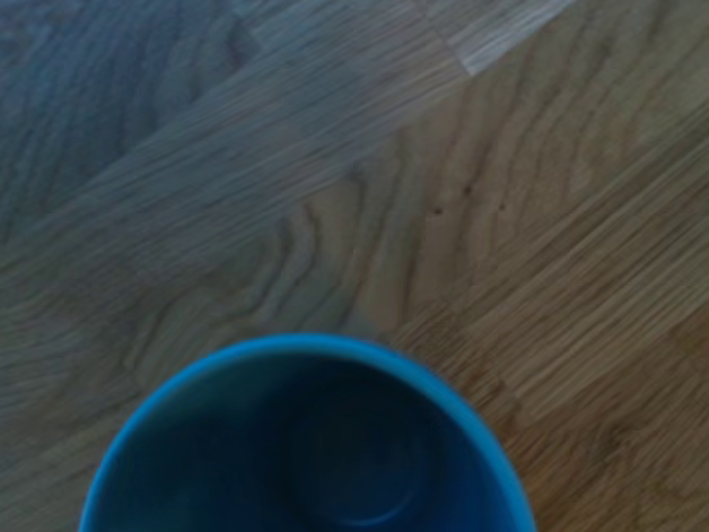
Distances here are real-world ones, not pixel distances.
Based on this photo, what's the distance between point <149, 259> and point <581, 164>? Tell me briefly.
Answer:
Roughly 15.4 centimeters.
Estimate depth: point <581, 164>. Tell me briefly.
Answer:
Close to 22.7 centimeters.
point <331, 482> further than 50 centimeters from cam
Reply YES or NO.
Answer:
NO.
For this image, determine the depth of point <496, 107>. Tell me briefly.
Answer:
23.2 centimeters.
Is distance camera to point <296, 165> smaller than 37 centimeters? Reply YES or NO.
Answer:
YES.
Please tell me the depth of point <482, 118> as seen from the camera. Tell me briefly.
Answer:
Somewhere near 23.2 centimeters.
